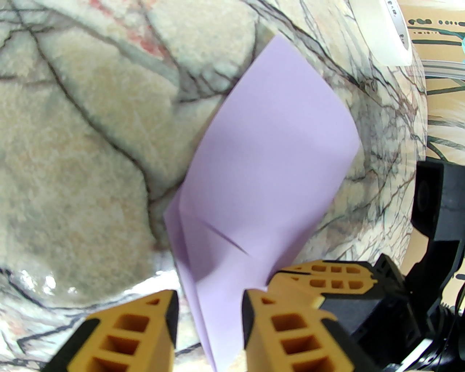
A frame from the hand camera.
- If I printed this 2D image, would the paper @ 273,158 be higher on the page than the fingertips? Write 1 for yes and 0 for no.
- 1
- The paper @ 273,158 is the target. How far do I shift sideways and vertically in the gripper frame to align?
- 40 mm to the right, 36 mm up
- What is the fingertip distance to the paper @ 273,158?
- 74 mm
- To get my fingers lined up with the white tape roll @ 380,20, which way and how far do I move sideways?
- 163 mm to the right
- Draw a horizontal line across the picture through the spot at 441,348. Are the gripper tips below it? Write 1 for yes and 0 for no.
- 0
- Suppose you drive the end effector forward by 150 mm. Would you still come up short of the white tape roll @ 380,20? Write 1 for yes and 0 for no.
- 0
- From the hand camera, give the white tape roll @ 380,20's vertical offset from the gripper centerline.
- 149 mm up
